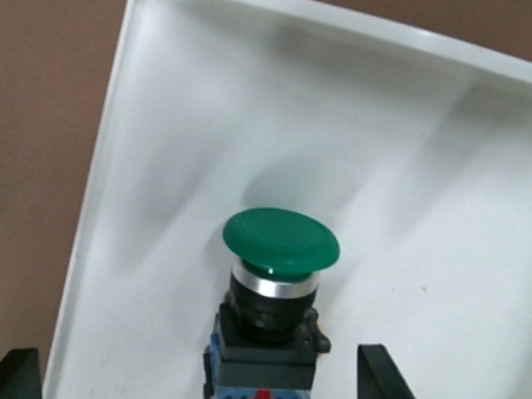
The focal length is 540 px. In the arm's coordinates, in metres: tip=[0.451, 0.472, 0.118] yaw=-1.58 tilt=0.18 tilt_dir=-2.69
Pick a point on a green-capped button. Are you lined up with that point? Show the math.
Green-capped button: pixel (272, 324)
Going straight down, the gripper lands at: (195, 289)
Error right in the image: about 0.025 m
Error up in the image: about 0.003 m
Image right, in the arm's axes = (cos(yaw), sin(yaw)) = (cos(-1.58), sin(-1.58)) = (-0.009, -1.000)
Image up, in the arm's axes = (-sin(yaw), cos(yaw)) = (1.000, -0.009)
Move = error right * image right + error up * image up = 0.025 * (-0.009, -1.000) + 0.003 * (1.000, -0.009) = (0.003, -0.025) m
Target = tip + move = (0.451, 0.472) + (0.003, -0.025) = (0.454, 0.447) m
Distance to move = sqrt(0.003^2 + (-0.025)^2) = 0.025 m
Lined up (within 0.02 m)? 0.025 >= 0.02, so no
